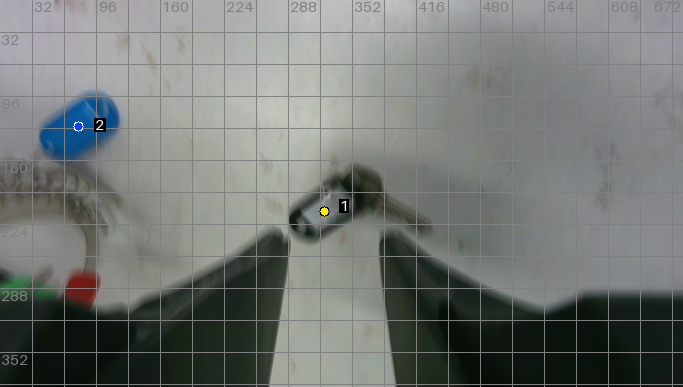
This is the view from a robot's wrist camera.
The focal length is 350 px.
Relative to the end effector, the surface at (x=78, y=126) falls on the left.
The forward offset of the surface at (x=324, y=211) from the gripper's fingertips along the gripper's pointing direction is 3.2 centimetres.
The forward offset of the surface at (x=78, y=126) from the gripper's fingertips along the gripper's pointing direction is 6.5 centimetres.
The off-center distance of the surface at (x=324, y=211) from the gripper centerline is 0.4 centimetres left.
